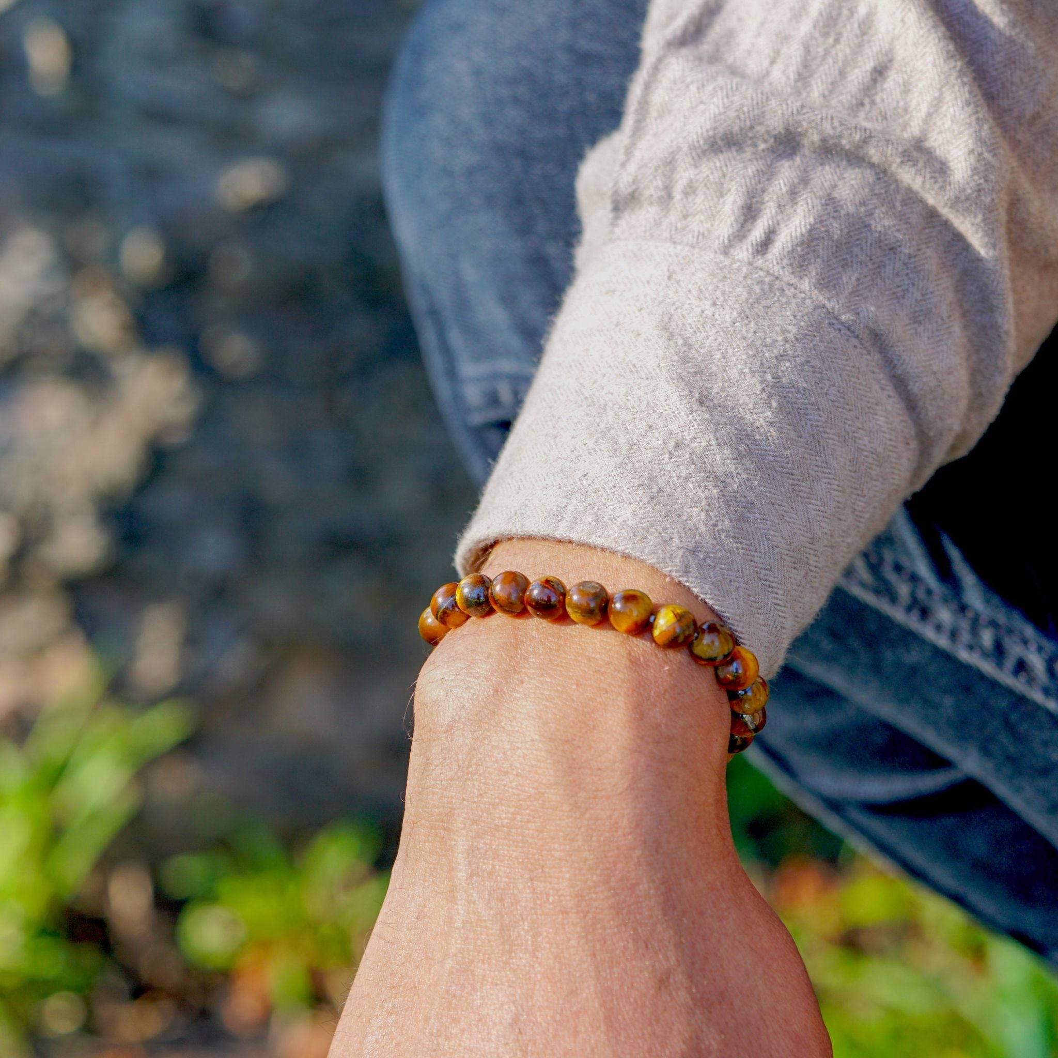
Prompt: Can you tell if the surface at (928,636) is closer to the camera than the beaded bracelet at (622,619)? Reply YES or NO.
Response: NO

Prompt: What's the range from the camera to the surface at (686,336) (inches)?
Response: approx. 11.5 inches

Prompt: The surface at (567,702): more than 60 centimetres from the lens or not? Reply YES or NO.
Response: NO

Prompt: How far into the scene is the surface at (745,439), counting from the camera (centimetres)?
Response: approx. 28.7 centimetres

